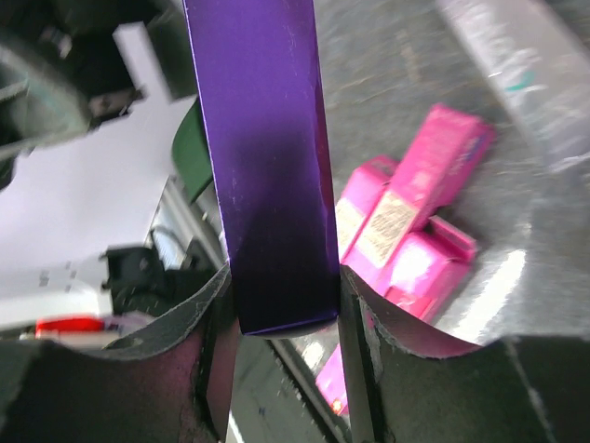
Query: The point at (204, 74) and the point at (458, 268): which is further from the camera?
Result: the point at (458, 268)
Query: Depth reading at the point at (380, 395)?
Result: 66 millimetres
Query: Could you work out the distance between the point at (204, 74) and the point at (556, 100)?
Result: 203 millimetres
